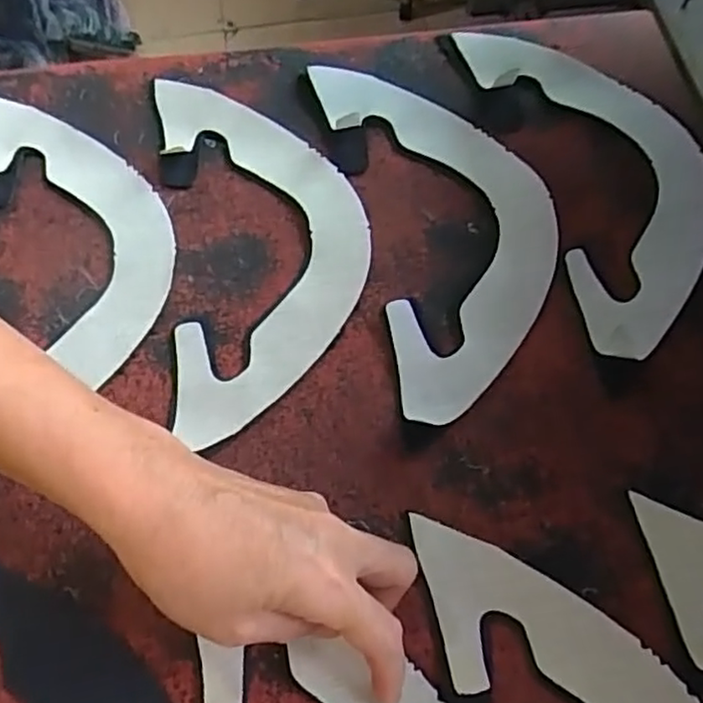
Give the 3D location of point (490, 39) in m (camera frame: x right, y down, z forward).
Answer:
(0.095, -0.213, 0.454)

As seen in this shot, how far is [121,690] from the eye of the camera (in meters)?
0.286

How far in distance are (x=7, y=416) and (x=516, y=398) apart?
0.241 m

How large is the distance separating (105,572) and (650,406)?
289mm

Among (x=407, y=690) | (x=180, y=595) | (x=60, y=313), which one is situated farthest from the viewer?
(x=60, y=313)

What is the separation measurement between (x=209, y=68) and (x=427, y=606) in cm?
37.0

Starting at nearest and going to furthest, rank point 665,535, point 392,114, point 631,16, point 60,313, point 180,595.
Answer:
point 180,595, point 665,535, point 60,313, point 392,114, point 631,16

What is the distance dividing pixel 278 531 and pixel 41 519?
14.4 cm

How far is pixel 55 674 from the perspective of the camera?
289 mm

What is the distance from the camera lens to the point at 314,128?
42.7 cm

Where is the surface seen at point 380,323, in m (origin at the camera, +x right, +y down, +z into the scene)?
(0.016, -0.016, 0.369)

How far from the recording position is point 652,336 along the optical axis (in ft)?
1.197

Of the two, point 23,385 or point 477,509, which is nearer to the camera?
point 23,385

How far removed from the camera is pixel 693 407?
1.143 feet

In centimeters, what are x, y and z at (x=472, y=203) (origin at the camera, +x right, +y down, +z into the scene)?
(7.4, -9.1, 40.4)

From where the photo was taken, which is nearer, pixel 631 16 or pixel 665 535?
pixel 665 535

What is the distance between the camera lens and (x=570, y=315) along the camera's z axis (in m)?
0.370

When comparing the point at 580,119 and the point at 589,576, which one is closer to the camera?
the point at 589,576

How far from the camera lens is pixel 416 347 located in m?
0.355

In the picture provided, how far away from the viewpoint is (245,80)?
0.446m

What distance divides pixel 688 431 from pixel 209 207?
0.979 feet

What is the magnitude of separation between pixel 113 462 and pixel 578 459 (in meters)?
0.227

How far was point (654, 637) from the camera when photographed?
298 mm
